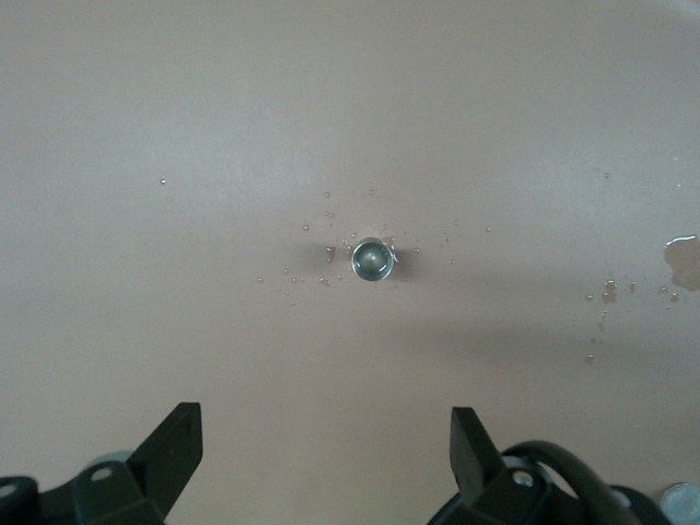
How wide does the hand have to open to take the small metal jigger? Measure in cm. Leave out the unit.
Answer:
5.2
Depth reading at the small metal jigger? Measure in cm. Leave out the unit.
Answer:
50.9
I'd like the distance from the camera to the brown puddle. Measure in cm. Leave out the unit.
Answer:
60.2
